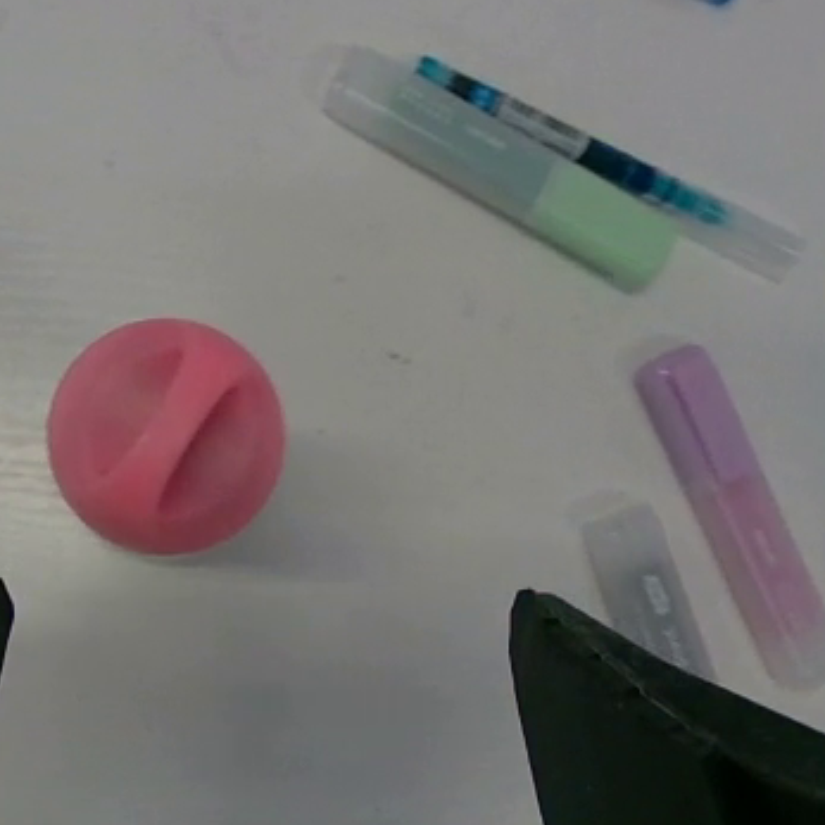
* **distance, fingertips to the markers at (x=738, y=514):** 8.7 inches.
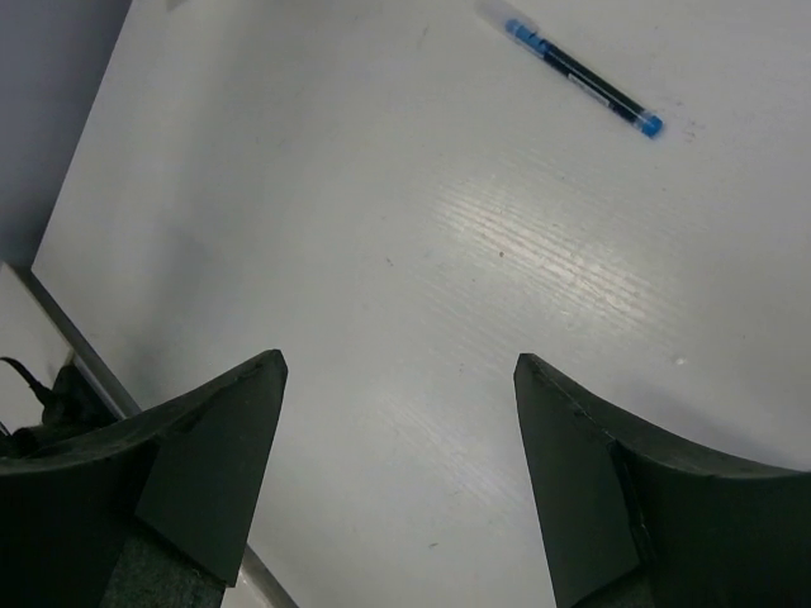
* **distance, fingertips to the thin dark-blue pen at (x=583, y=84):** 8.1 inches.
